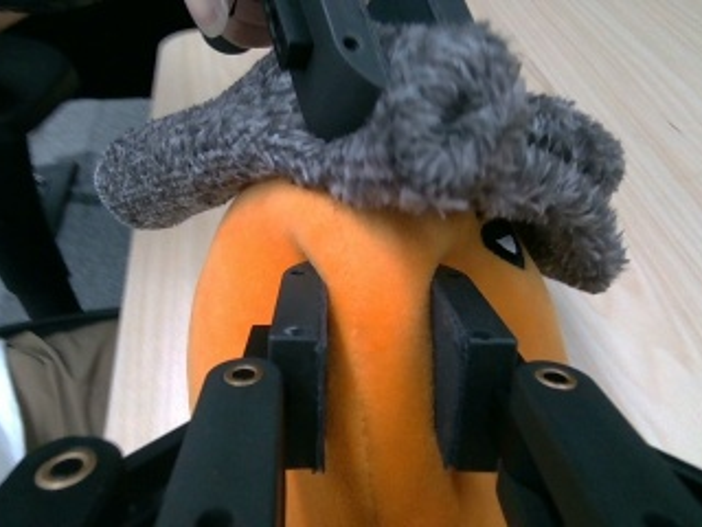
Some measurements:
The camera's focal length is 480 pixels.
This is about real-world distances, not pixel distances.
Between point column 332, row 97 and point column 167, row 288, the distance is 191 mm.
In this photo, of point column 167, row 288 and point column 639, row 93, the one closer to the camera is point column 167, row 288.
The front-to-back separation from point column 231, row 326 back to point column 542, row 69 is 258 mm.
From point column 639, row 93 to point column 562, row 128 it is 290 mm.
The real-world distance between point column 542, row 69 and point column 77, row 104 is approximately 1626 mm.
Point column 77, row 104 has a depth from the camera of 1536 mm.
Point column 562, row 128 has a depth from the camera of 108 mm.
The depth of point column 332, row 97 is 93 mm.
